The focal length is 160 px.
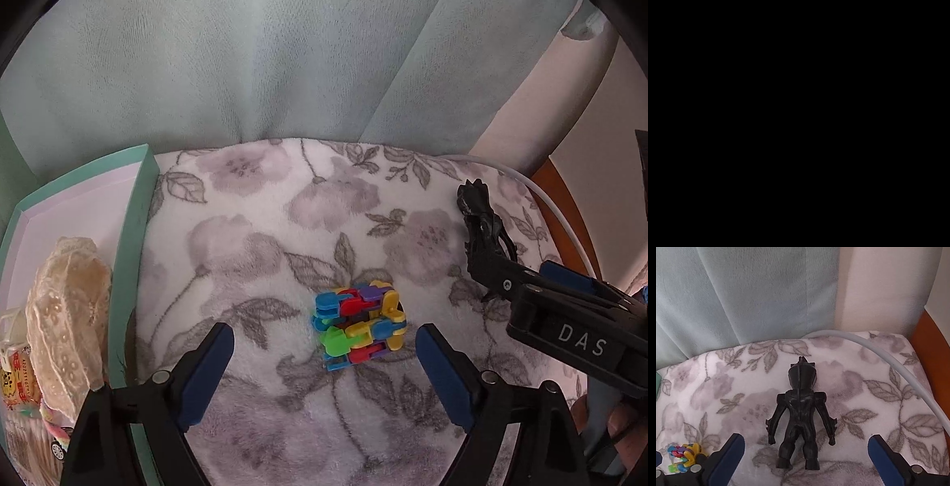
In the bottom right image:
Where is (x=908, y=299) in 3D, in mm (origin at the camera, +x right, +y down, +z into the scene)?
(138, -95, 167)

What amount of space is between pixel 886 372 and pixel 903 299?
105mm

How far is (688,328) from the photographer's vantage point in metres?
0.171

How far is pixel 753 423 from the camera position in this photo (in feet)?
0.478

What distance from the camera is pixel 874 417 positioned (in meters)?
0.132

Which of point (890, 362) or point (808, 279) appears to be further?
point (808, 279)

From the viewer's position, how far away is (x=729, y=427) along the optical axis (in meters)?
0.145

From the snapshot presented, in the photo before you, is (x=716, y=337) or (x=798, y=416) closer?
(x=798, y=416)

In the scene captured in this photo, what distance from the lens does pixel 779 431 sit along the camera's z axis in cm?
13.7

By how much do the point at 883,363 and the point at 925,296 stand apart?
0.121 m

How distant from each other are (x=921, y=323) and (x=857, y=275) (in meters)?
0.102

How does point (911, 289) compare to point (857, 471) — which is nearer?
point (857, 471)

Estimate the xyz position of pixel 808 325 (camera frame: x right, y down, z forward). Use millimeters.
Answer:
(6, -51, 196)

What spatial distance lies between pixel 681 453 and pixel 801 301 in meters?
0.197

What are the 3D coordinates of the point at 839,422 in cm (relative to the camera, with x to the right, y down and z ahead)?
(3.3, 5.0, 13.5)

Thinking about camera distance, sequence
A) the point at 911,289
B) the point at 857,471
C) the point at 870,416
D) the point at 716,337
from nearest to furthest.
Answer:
the point at 857,471, the point at 870,416, the point at 911,289, the point at 716,337

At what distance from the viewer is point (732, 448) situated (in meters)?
0.082

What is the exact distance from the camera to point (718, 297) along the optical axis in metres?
0.143

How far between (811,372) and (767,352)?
75 millimetres

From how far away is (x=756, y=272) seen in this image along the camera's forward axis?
0.406 ft

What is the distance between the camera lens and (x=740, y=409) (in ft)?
0.514

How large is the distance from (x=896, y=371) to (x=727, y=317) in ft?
0.676

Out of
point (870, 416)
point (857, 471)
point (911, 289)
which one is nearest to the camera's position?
point (857, 471)
